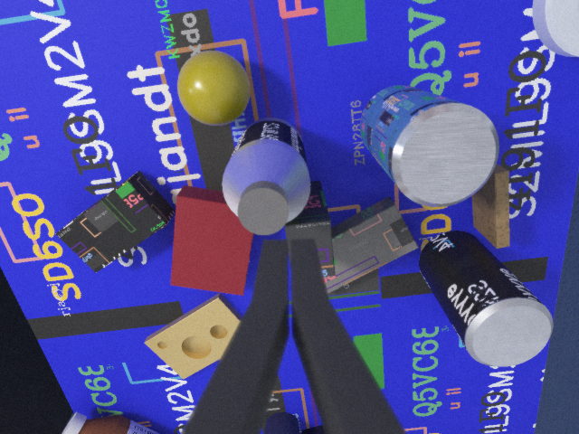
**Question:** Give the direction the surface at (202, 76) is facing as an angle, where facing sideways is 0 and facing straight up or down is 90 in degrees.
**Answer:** 65°

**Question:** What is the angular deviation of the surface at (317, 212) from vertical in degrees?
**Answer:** 0°

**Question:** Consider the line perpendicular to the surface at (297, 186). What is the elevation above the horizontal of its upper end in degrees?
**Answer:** 31°

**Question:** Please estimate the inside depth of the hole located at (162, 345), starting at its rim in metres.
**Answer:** 0.003 meters

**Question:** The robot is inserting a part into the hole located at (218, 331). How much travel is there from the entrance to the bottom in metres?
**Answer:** 0.008 meters

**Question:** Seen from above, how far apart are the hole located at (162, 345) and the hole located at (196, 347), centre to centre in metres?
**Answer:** 0.038 meters

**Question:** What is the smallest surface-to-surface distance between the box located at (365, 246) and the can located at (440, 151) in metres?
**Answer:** 0.036 meters

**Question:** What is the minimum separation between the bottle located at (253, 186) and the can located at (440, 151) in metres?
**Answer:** 0.051 meters

